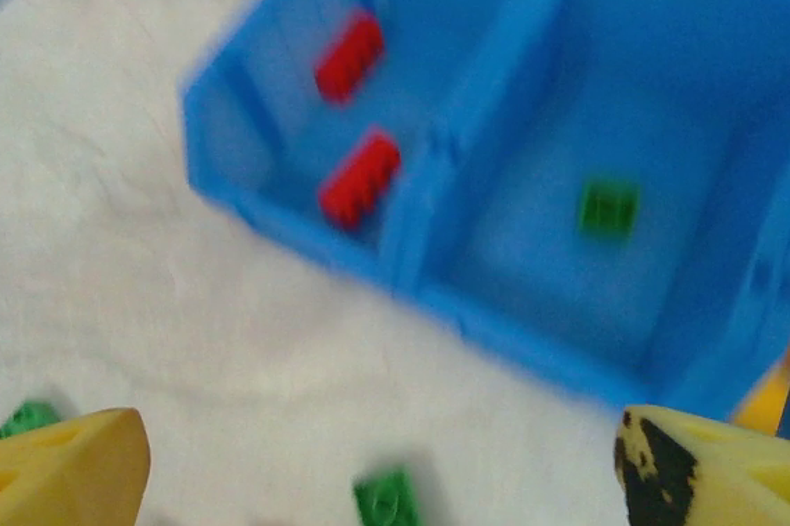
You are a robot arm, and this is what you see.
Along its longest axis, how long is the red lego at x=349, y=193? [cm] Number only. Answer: 6.7
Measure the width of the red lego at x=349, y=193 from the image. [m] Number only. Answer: 0.032
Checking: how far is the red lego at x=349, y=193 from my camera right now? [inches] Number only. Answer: 14.1
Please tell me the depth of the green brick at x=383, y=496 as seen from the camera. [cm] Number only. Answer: 29.3
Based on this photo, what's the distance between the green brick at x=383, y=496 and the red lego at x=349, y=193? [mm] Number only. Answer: 181
